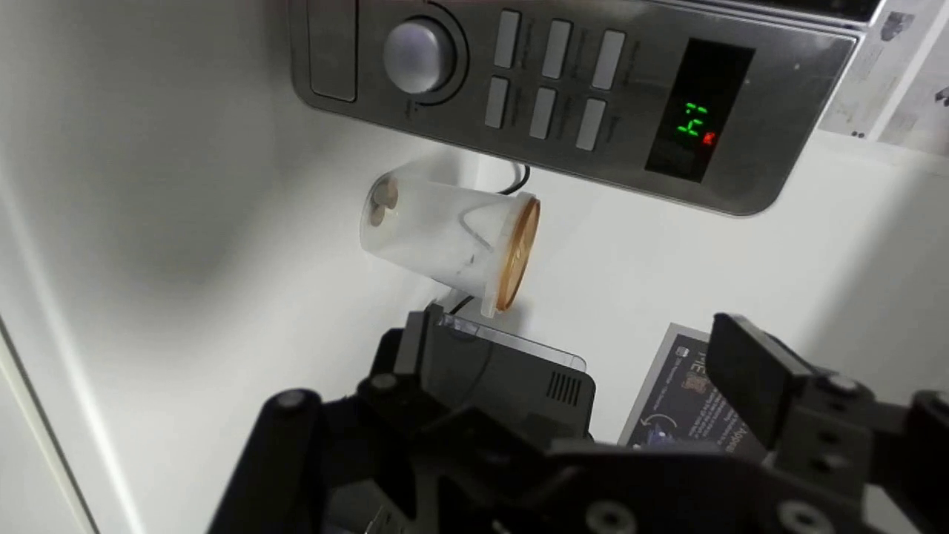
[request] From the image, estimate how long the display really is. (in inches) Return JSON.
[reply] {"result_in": 2.1}
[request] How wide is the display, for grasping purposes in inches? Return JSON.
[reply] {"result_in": 0.9}
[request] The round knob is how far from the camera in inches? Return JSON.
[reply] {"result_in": 9.3}
